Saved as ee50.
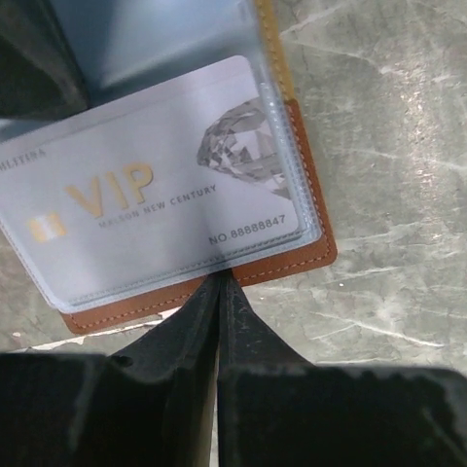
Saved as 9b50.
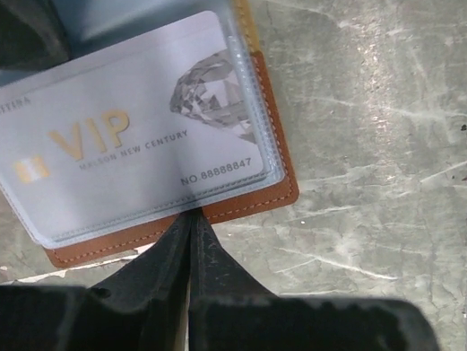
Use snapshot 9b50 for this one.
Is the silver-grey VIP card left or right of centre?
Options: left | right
left
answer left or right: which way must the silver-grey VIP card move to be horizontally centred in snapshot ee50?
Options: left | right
right
